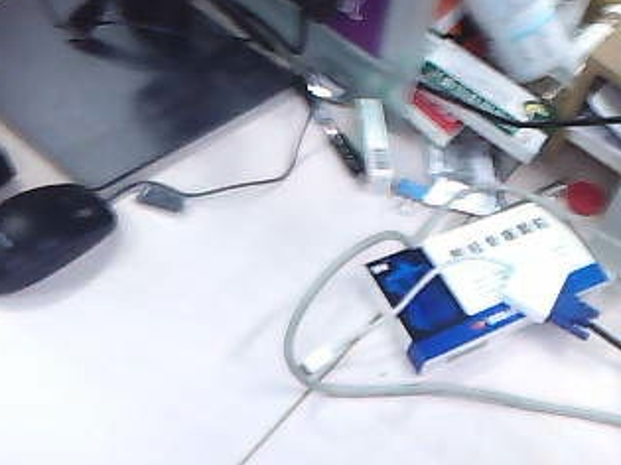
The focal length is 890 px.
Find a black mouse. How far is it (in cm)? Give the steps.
Location: (48, 225)
Endpoints: (14, 196), (52, 271)
Span in pixels = sqrt((52 - 14)^2 + (271 - 196)^2) = 84 px
True span: about 6.3 cm
Depth = focal length * true span / span in pixels = 890 * 6.3 / 84 = 66.8 cm
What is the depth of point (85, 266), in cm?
67.4
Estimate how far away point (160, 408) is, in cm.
62.0
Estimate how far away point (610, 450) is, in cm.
68.2
